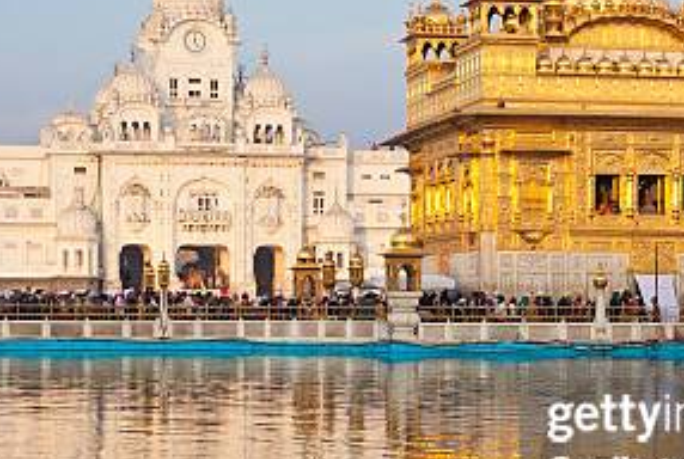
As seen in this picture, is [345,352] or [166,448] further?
[345,352]

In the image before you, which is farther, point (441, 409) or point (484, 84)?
point (484, 84)

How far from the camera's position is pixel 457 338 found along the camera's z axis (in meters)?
38.9

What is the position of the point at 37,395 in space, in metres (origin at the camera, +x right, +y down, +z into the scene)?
(-4.19, 2.28, 26.78)

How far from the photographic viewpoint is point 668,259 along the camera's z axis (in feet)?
147

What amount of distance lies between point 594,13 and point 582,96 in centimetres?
381

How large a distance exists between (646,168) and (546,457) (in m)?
27.3

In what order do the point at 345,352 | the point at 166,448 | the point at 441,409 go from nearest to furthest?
the point at 166,448
the point at 441,409
the point at 345,352

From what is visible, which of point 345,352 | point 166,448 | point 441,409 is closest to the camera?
point 166,448

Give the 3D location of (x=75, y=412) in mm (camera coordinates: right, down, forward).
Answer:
(-3234, 2220, 23646)

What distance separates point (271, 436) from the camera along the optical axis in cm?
2045

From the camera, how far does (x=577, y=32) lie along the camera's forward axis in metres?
47.1

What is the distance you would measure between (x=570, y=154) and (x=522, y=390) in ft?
53.9

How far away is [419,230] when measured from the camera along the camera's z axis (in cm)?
5032

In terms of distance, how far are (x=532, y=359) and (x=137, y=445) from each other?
64.4 ft

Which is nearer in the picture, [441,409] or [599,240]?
[441,409]

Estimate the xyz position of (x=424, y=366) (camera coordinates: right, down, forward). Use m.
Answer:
(1.53, 2.54, 35.92)

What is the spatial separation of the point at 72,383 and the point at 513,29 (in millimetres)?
18473

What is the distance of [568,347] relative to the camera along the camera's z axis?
38798mm

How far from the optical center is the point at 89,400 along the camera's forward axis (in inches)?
1019

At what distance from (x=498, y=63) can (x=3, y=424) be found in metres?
24.2

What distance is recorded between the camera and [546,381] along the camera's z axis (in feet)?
102

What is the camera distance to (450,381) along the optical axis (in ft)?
102
